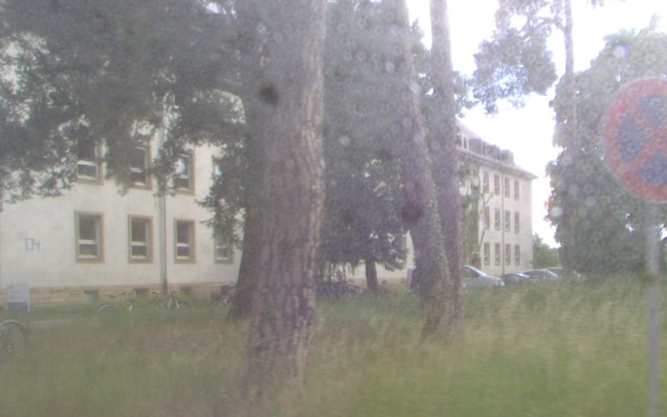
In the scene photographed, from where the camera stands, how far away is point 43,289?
31080 millimetres

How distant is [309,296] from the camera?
6104 millimetres

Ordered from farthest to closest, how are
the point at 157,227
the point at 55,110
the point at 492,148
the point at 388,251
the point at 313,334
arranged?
the point at 492,148, the point at 157,227, the point at 388,251, the point at 55,110, the point at 313,334

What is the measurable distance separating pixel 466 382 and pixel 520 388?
0.38 m

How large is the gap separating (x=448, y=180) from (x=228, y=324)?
6.37 m

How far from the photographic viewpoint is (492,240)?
73.7 meters

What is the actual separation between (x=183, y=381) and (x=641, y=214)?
41834 mm

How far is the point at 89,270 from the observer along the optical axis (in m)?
33.2

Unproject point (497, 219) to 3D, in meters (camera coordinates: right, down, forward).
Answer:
(17.22, 1.16, 75.67)

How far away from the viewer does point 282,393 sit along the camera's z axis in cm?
577

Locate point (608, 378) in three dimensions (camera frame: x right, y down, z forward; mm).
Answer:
(1740, 1030, 4473)

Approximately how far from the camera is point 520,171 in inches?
3132

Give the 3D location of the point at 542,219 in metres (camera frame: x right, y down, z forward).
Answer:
(14.29, 0.77, 49.25)

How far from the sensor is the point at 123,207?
35052mm

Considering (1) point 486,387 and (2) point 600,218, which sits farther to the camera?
(2) point 600,218

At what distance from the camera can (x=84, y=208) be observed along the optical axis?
33.2 meters

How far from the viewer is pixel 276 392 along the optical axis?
555 cm

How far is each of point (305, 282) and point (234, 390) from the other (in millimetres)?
1099

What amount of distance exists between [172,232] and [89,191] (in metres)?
5.29

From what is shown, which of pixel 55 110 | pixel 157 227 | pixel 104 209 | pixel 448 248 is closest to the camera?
pixel 448 248

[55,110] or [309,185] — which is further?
[55,110]

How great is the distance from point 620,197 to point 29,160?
37.0 metres
